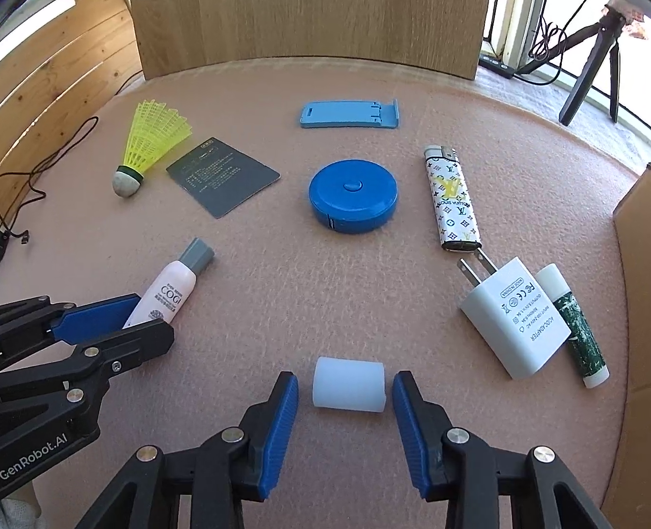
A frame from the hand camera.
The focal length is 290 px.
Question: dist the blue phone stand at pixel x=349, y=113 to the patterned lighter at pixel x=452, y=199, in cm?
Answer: about 11.8 centimetres

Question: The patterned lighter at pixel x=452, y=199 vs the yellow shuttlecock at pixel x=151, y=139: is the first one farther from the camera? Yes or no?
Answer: no

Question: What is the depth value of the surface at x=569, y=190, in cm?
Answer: about 16.8 centimetres

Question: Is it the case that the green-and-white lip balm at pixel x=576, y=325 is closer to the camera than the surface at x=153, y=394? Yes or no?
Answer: yes

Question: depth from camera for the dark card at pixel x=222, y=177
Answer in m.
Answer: about 0.198 metres

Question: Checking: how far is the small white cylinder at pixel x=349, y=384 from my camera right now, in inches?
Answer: about 4.3 inches

